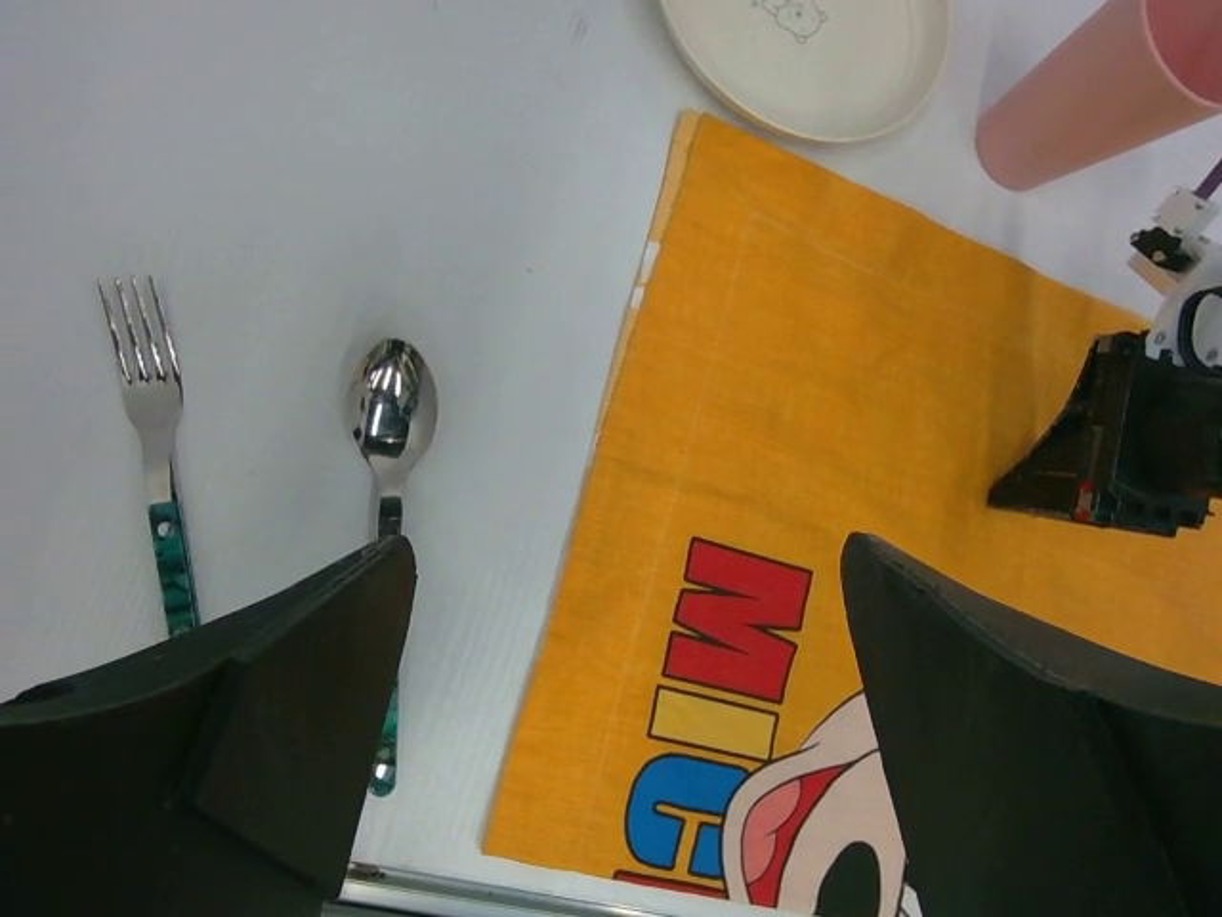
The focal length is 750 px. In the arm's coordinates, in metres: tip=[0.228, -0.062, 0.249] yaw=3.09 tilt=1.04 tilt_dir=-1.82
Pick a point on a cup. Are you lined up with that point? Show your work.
Cup: at (1135, 77)
Going straight down, the gripper lands at: (483, 560)
Gap right in the picture ≈ 0.312 m
Gap up in the picture ≈ 0.243 m
Picture right, in the arm's axes = (cos(yaw), sin(yaw)) = (cos(3.09), sin(3.09)) = (-0.999, 0.052)
Picture up, in the arm's axes = (-sin(yaw), cos(yaw)) = (-0.052, -0.999)
Move = gap right * picture right + gap up * picture up = 0.312 * (-0.999, 0.052) + 0.243 * (-0.052, -0.999) = (-0.324, -0.227) m
Target = tip + move = (0.228, -0.062) + (-0.324, -0.227) = (-0.096, -0.289) m
Length of the move = sqrt((-0.324)^2 + (-0.227)^2) = 0.396 m
Lined up (within 0.02 m)? 0.396 >= 0.02, so no
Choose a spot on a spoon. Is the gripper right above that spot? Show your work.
Spoon: at (392, 400)
Going straight down, the gripper lands at: (483, 560)
Gap right in the picture ≈ -0.047 m
Gap up in the picture ≈ 0.074 m
Picture right, in the arm's axes = (cos(yaw), sin(yaw)) = (cos(3.09), sin(3.09)) = (-0.999, 0.052)
Picture up, in the arm's axes = (-sin(yaw), cos(yaw)) = (-0.052, -0.999)
Move = gap right * picture right + gap up * picture up = -0.047 * (-0.999, 0.052) + 0.074 * (-0.052, -0.999) = (0.043, -0.076) m
Target = tip + move = (0.228, -0.062) + (0.043, -0.076) = (0.271, -0.138) m
Length of the move = sqrt(0.043^2 + (-0.076)^2) = 0.087 m
Lined up (within 0.02 m)? 0.087 >= 0.02, so no
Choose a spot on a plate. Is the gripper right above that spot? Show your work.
Plate: at (833, 71)
Going straight down, the gripper lands at: (483, 560)
Gap right in the picture ≈ 0.207 m
Gap up in the picture ≈ 0.299 m
Picture right, in the arm's axes = (cos(yaw), sin(yaw)) = (cos(3.09), sin(3.09)) = (-0.999, 0.052)
Picture up, in the arm's axes = (-sin(yaw), cos(yaw)) = (-0.052, -0.999)
Move = gap right * picture right + gap up * picture up = 0.207 * (-0.999, 0.052) + 0.299 * (-0.052, -0.999) = (-0.222, -0.288) m
Target = tip + move = (0.228, -0.062) + (-0.222, -0.288) = (0.006, -0.350) m
Length of the move = sqrt((-0.222)^2 + (-0.288)^2) = 0.364 m
Lined up (within 0.02 m)? 0.364 >= 0.02, so no
